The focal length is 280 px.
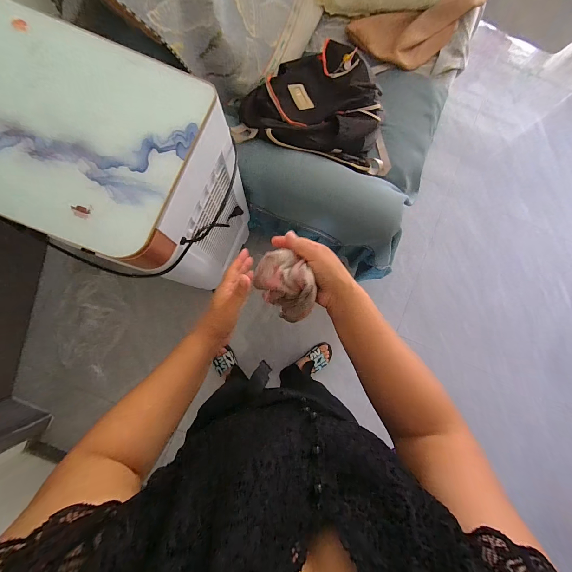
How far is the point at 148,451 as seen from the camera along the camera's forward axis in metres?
0.332

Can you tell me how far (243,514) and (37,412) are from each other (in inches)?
66.53

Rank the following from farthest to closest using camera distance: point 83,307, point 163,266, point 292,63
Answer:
point 83,307, point 292,63, point 163,266

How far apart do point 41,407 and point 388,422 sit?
1.682m

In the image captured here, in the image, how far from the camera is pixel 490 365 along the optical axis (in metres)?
1.424

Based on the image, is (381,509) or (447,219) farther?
(447,219)

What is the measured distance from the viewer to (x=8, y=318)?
1.144 m

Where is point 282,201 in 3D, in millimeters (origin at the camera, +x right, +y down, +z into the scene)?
(-12, -288, 938)

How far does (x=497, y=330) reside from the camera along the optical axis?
1.439 metres

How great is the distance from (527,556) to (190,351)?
1.220 feet

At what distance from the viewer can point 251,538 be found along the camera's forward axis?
16.9cm

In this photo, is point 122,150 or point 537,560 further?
point 122,150

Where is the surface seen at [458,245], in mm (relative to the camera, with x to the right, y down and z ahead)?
(903, -213, 1444)

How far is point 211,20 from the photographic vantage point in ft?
2.162

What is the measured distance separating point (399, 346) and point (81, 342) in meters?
1.444

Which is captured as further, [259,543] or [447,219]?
[447,219]

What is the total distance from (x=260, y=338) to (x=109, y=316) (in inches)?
28.16

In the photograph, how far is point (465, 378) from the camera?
143.0 cm

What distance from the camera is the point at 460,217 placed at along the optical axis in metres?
1.439

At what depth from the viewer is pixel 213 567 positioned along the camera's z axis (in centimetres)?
15.4

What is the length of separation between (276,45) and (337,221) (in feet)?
1.816

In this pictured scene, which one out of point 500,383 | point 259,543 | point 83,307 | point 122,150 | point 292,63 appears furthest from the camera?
point 500,383

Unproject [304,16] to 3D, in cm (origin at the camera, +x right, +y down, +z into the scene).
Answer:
(6.1, -87.7, 89.7)
